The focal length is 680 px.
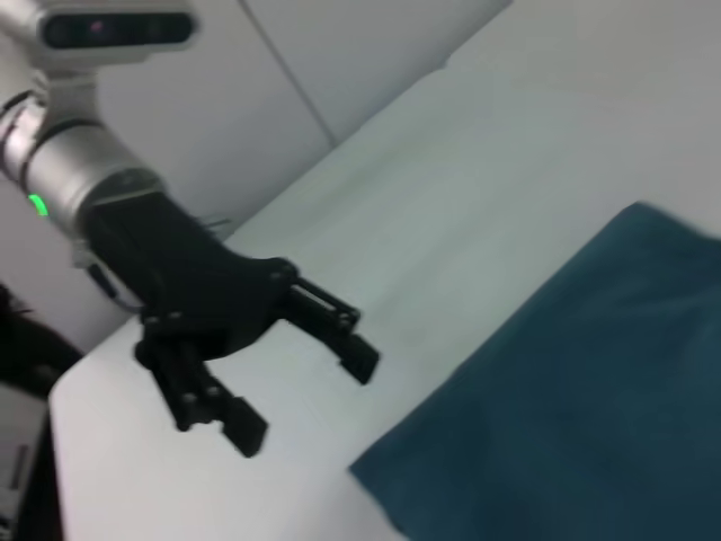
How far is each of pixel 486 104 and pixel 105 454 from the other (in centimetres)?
48.5

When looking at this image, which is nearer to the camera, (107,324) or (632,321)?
(632,321)

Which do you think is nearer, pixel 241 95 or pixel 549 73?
pixel 549 73

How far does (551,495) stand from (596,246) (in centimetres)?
17.9

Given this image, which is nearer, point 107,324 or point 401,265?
point 401,265

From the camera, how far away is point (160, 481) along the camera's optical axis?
52.6 centimetres

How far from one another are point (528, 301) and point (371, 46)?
1.576ft

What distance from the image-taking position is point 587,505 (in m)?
0.327

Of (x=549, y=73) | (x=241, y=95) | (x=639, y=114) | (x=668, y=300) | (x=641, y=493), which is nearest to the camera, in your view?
(x=641, y=493)

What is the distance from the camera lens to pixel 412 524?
0.370 metres

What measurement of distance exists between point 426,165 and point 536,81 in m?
0.133

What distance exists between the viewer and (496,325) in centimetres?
44.8

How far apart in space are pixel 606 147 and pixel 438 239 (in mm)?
146

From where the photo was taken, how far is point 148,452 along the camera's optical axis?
1.848 feet

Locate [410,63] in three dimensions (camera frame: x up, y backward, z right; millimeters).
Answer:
(258, -843, 54)

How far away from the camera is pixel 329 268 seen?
621 mm

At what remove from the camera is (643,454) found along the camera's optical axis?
1.082 feet

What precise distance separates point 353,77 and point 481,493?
58.5cm

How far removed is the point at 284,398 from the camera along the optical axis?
1.696 feet

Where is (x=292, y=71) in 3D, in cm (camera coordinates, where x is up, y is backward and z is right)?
(23.4, -79.3, -8.6)

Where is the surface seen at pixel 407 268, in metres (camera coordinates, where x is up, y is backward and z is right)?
(0.004, -0.551, 0.033)

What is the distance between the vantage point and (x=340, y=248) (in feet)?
2.094

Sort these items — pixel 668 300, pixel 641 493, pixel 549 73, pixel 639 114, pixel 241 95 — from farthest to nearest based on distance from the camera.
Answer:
pixel 241 95, pixel 549 73, pixel 639 114, pixel 668 300, pixel 641 493
